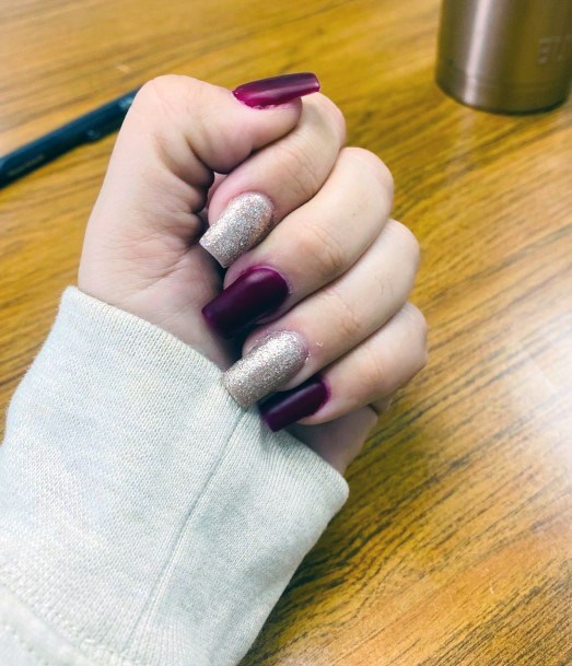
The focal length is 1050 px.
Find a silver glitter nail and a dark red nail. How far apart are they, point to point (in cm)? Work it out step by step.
Silver glitter nail: at (265, 367), depth ≈ 26.6 cm
Dark red nail: at (277, 90), depth ≈ 26.3 cm
Offset across the image ≈ 7.0 cm
Depth offset = 26.6 - 26.3 = 0.3 cm
Straight-line distance = sqrt(offset across the image^2 + depth offset^2) = sqrt(7.0^2 + 0.3^2) = 7.0 cm
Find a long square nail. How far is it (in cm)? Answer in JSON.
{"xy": [246, 301], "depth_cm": 26.5}
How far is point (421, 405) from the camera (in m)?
0.309
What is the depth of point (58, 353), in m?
0.267
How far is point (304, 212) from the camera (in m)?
0.270
